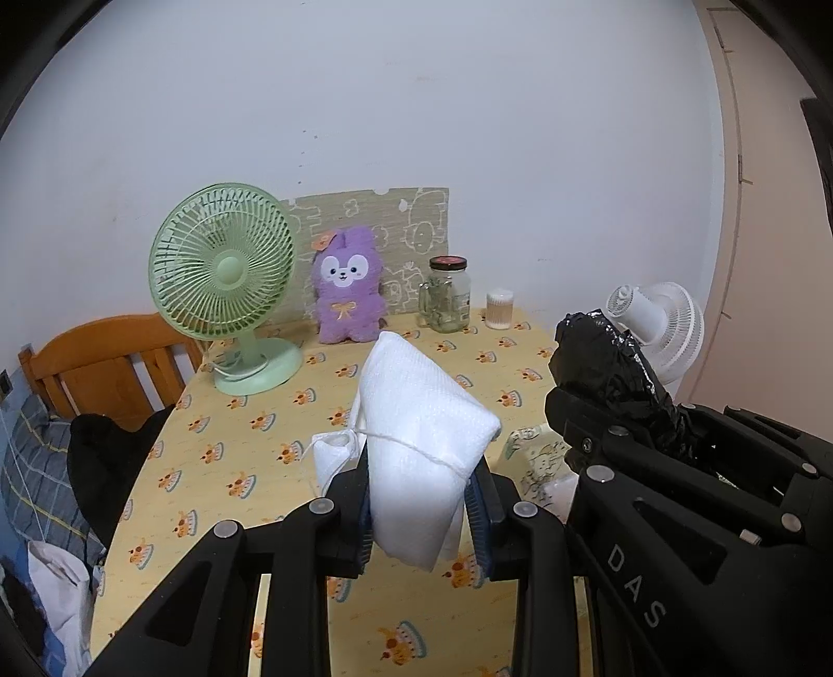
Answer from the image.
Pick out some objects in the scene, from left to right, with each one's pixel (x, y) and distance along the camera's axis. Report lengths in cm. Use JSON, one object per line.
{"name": "green desk fan", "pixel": [222, 260], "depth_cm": 32.7}
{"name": "purple plush toy", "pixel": [345, 274], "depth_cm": 56.4}
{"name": "glass jar", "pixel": [444, 297], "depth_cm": 60.1}
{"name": "cotton swab container", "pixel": [498, 315], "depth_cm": 63.6}
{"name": "black plastic bag", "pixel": [601, 363], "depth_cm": 10.5}
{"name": "white fan", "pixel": [664, 317], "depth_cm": 63.2}

